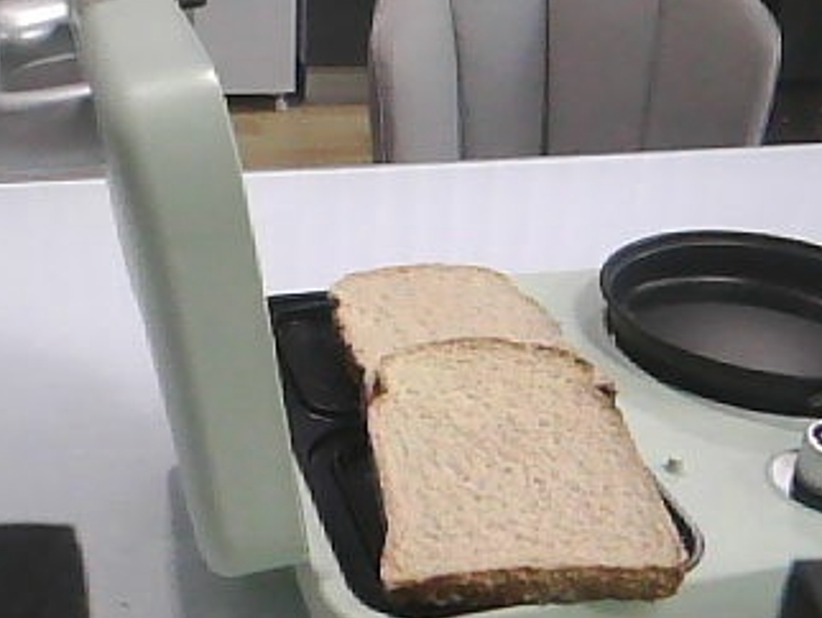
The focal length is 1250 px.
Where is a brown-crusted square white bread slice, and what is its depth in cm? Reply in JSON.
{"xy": [519, 491], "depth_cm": 46.2}
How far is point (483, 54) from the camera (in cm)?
143.1
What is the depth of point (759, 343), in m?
0.63
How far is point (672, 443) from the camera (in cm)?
53.1
